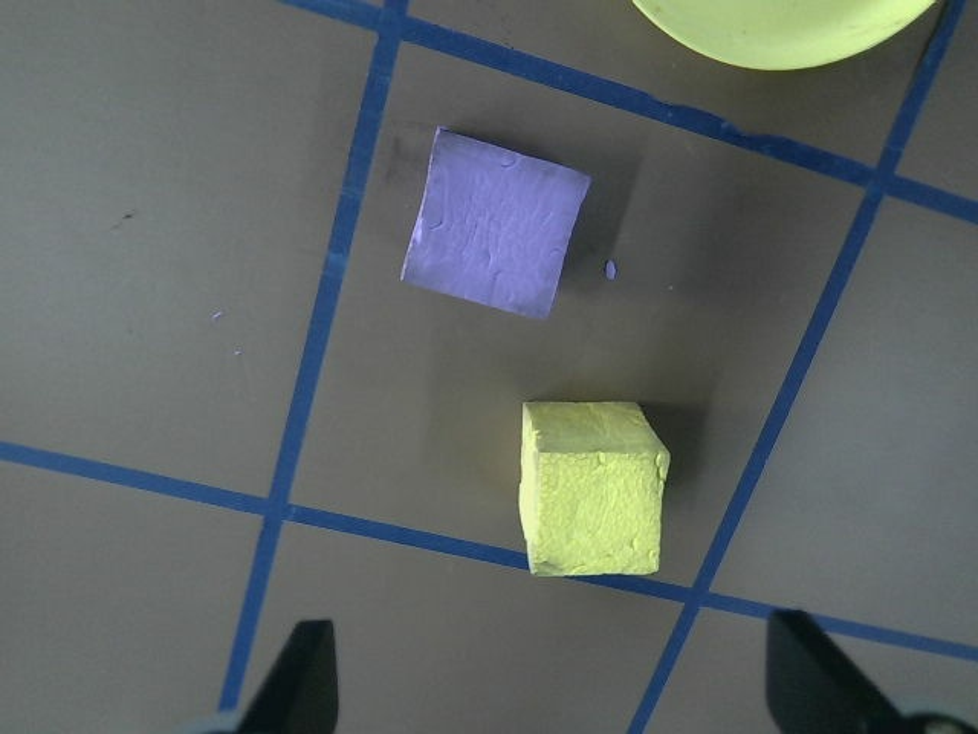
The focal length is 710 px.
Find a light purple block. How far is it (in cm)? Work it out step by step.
Location: (497, 214)
Edges: (469, 299), (514, 152)
Size in the image = sqrt((514 - 469)^2 + (299 - 152)^2) = 154 px
True size: about 5.8 cm
Distance from the camera = focal length * true size / size in the image = 710 * 5.8 / 154 = 26.7 cm
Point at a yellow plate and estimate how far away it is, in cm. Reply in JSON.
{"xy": [755, 34], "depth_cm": 29.7}
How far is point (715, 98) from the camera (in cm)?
31.6
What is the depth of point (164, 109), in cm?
30.1
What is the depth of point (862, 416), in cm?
37.3
